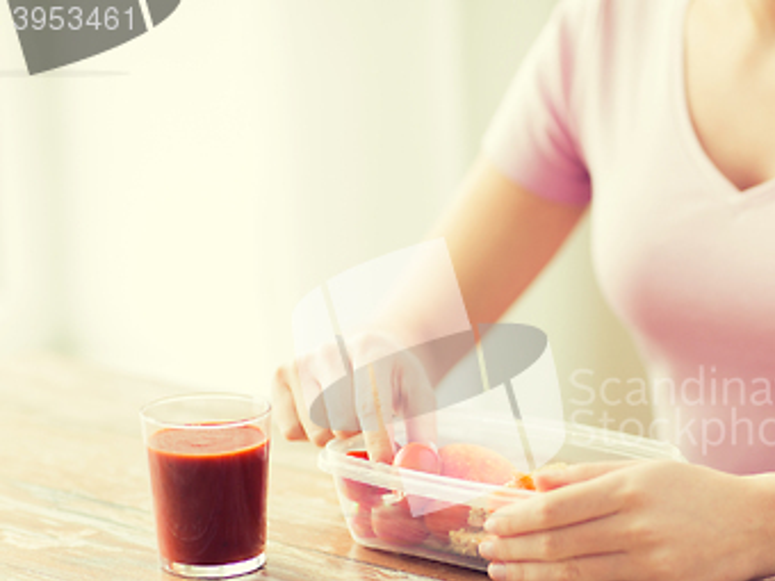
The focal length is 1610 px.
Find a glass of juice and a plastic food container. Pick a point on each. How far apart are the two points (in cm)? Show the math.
Glass of juice: pixel (208, 481), depth ≈ 85.8 cm
Plastic food container: pixel (457, 497), depth ≈ 85.5 cm
Offset in the image plane ≈ 13.3 cm
Depth offset = 85.8 - 85.5 = 0.3 cm
Total distance = √(offset in the image plane² + depth offset²) = √(13.3² + 0.3²) = 13.3 cm
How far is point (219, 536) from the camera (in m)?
0.873
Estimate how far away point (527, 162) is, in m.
1.258
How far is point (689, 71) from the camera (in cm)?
118.2
